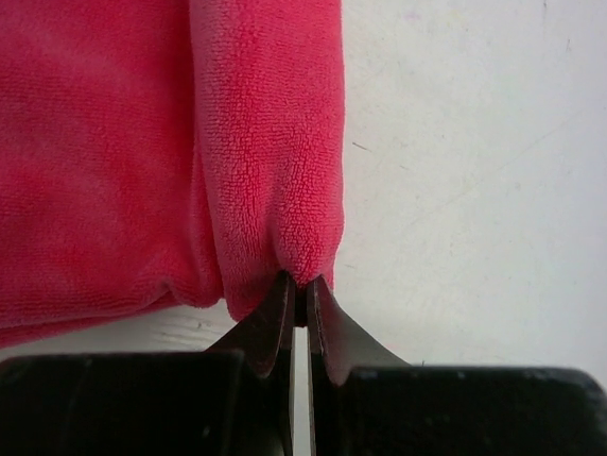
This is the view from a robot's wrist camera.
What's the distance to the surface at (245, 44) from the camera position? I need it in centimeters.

Looks like 13.0 centimeters.

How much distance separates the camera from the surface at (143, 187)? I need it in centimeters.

It's 15.1 centimeters away.

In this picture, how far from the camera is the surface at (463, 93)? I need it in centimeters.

Around 26.2 centimeters.

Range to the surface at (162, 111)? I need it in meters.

0.154 meters.

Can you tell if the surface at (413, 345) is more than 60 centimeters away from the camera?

No.

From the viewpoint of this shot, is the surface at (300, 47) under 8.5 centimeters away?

No.

